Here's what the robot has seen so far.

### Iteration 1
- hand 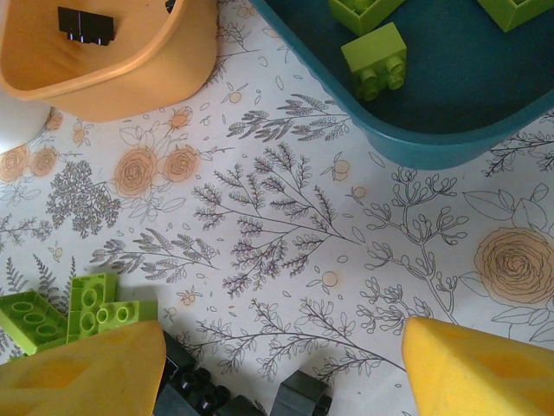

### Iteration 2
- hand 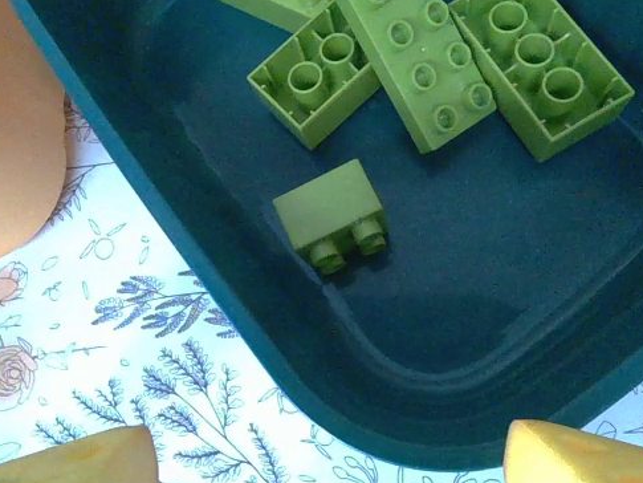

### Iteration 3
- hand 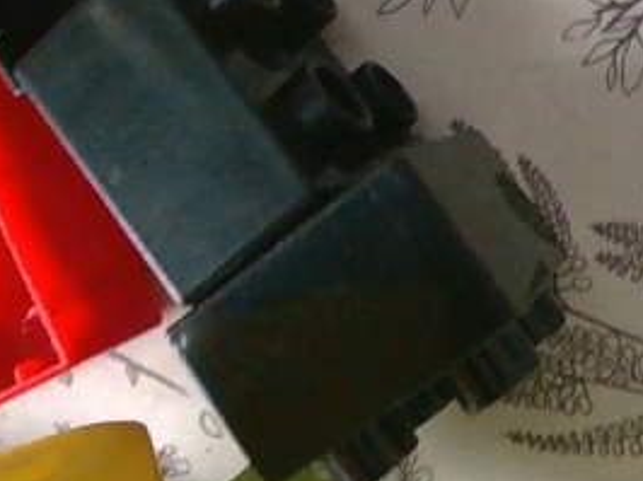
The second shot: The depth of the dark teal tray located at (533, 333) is 0.17 metres.
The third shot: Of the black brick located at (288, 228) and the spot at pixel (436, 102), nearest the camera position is the black brick located at (288, 228).
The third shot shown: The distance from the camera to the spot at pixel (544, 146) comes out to 0.11 metres.
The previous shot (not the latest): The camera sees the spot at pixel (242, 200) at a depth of 0.21 metres.
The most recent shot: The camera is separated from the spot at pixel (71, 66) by 0.10 metres.
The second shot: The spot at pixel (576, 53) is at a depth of 0.18 metres.
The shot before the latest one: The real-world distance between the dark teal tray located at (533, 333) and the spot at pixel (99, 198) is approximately 0.18 metres.
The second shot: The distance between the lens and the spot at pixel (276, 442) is 0.18 metres.
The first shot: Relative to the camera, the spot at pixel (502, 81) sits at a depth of 0.19 metres.
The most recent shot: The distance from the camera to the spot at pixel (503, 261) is 0.09 metres.
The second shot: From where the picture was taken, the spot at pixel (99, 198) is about 0.22 metres away.
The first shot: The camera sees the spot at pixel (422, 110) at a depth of 0.20 metres.
